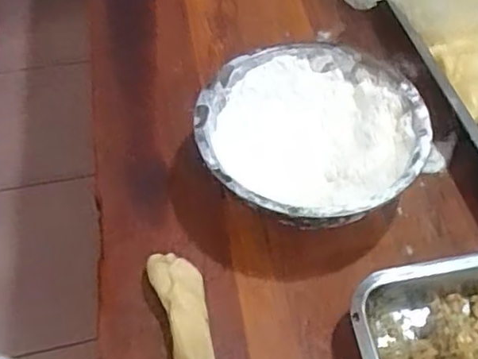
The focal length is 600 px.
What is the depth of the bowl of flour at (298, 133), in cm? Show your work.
Edge pixels: (192, 133), (433, 133)
Physical size ~ 24.6 cm
Apparent size = 433 - 192 = 241 px
Distance from the camera = focal length * physical size / apparent size = 600 * 24.6 / 241 = 61.2 cm
